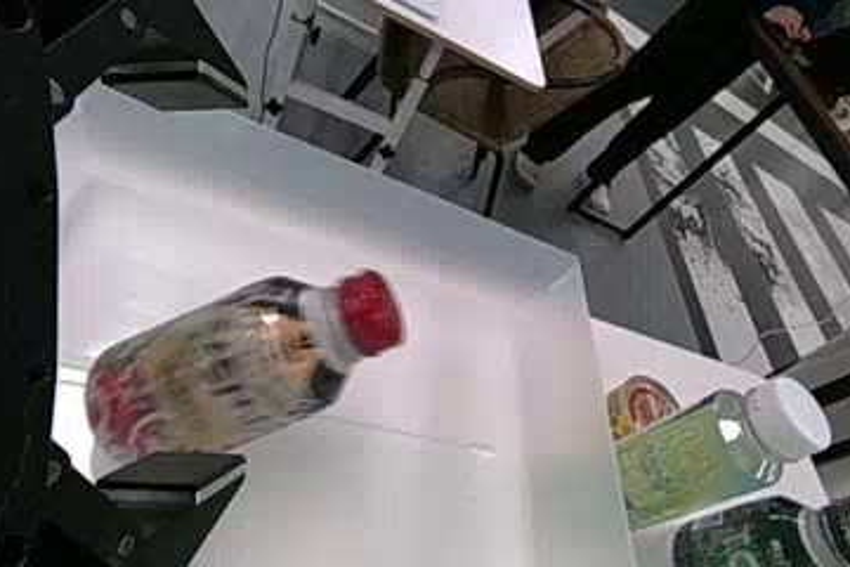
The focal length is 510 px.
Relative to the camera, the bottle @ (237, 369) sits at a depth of 202 millimetres.
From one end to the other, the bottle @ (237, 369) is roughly 130 millimetres.
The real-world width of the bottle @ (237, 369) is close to 60 millimetres.
